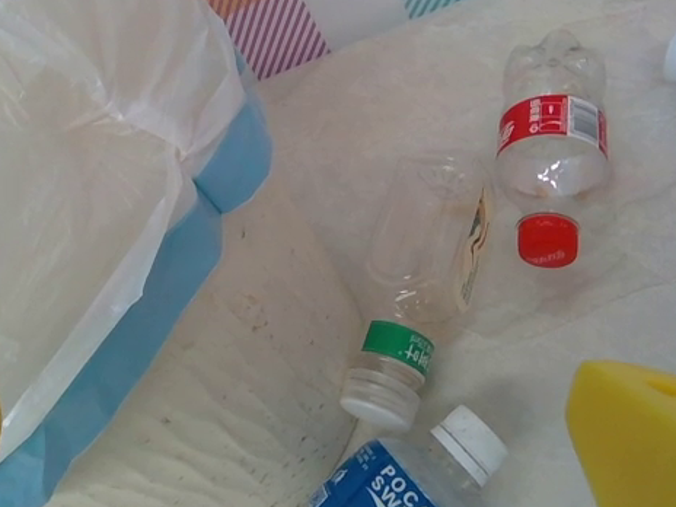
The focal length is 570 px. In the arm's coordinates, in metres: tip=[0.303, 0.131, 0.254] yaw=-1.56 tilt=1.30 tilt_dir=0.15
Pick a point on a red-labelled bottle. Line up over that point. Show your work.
Red-labelled bottle: at (552, 133)
Spot straight below the gripper: below the picture
Offset right in the picture ≈ 0.086 m
Offset up in the picture ≈ 0.209 m
Picture right, in the arm's axes = (cos(yaw), sin(yaw)) = (cos(-1.56), sin(-1.56)) = (0.011, -1.000)
Picture up, in the arm's axes = (-sin(yaw), cos(yaw)) = (1.000, 0.011)
Move = offset right · picture right + offset up · picture up = 0.086 · (0.011, -1.000) + 0.209 · (1.000, 0.011) = (0.210, -0.084) m
Target = tip + move = (0.303, 0.131) + (0.210, -0.084) = (0.513, 0.047) m
Length of the move = √(0.210² + (-0.084)²) = 0.226 m
Lined up before moving (within 0.02 m)? 0.226 ≥ 0.02, so no
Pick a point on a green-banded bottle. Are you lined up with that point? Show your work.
Green-banded bottle: at (430, 249)
Spot straight below the gripper: below the picture
Offset right in the picture ≈ 0.002 m
Offset up in the picture ≈ 0.160 m
Picture right, in the arm's axes = (cos(yaw), sin(yaw)) = (cos(-1.56), sin(-1.56)) = (0.011, -1.000)
Picture up, in the arm's axes = (-sin(yaw), cos(yaw)) = (1.000, 0.011)
Move = offset right · picture right + offset up · picture up = 0.002 · (0.011, -1.000) + 0.160 · (1.000, 0.011) = (0.160, 0.000) m
Target = tip + move = (0.303, 0.131) + (0.160, 0.000) = (0.463, 0.131) m
Length of the move = √(0.160² + 0.000²) = 0.160 m
Lined up (within 0.02 m)? 0.160 ≥ 0.02, so no
